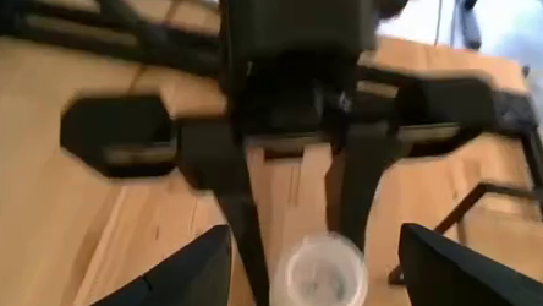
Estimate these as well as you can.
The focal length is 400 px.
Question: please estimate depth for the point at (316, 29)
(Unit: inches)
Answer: 5.2 in.

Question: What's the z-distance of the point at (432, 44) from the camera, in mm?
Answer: 646 mm.

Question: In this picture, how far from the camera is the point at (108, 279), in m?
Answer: 0.363 m.

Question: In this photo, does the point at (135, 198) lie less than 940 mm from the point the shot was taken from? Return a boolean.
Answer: True

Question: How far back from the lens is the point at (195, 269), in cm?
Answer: 7.6 cm.

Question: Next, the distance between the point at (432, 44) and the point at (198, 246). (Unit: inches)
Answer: 25.7 in.

